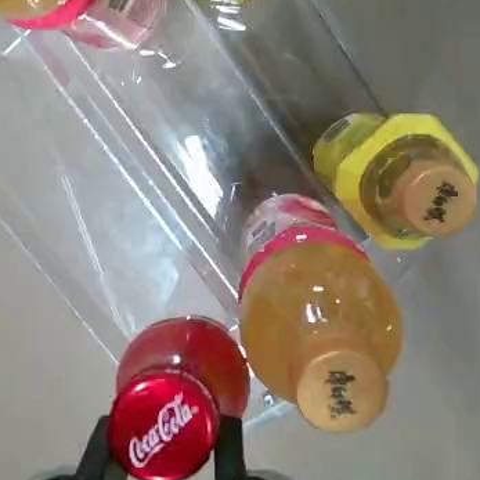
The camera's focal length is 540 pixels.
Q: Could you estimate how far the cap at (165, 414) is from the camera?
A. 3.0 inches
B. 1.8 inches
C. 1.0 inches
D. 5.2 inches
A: D. 5.2 inches
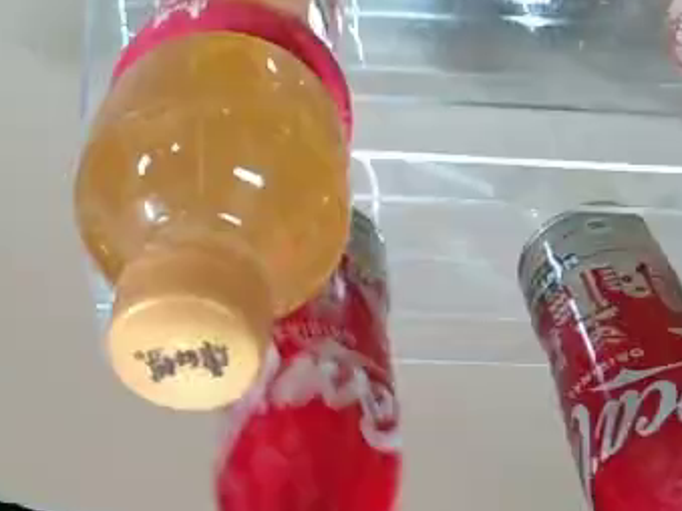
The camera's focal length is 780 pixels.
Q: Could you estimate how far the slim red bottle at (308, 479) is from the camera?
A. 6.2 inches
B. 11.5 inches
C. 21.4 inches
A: A. 6.2 inches
